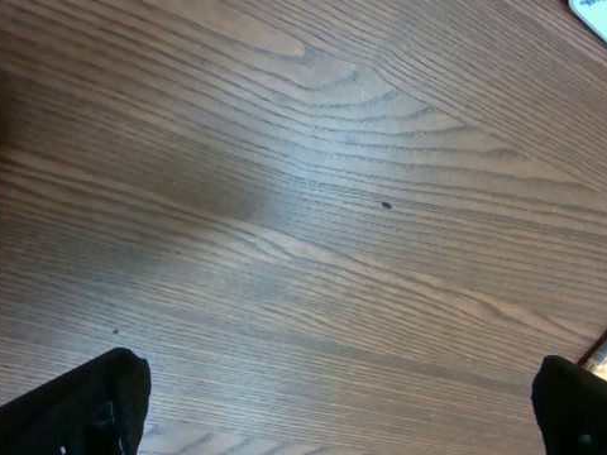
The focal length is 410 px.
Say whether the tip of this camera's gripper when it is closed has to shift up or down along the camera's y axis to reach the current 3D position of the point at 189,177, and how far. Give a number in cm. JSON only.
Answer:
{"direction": "up", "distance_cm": 6.6}

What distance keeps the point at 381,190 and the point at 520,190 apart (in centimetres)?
12.3

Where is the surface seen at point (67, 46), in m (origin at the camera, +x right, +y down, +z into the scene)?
(-0.130, -0.101, 0.238)

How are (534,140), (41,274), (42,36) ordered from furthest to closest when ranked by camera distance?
(534,140), (41,274), (42,36)

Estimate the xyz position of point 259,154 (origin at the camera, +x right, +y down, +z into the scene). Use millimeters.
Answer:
(-28, -48, 272)

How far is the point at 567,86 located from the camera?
1.013ft

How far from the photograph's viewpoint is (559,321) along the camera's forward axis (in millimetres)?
362

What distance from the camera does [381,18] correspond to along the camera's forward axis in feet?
0.881

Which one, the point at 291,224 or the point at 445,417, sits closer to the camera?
the point at 291,224

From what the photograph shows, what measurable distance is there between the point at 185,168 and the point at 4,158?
0.097m

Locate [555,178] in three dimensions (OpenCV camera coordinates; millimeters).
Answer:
(211, -41, 326)

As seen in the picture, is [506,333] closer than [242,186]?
No

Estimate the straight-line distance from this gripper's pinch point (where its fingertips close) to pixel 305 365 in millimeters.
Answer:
232

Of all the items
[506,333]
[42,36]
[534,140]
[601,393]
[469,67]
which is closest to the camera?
[601,393]

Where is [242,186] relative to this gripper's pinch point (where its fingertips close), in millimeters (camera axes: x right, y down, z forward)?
(-47, -61, 180)

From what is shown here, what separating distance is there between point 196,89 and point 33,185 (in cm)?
10.9

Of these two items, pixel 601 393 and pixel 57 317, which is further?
pixel 57 317

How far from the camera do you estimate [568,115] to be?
31.5 centimetres

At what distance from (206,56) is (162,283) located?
147mm

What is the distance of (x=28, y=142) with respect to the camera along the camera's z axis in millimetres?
245

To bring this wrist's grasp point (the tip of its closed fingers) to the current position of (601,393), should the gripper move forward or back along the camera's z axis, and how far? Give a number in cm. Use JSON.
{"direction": "back", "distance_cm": 2.6}

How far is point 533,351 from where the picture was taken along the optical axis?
0.363 metres

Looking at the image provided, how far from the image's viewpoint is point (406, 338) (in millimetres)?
329

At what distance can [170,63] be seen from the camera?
250 mm

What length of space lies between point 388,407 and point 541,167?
0.237m

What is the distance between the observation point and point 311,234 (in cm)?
29.2

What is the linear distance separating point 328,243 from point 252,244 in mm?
54
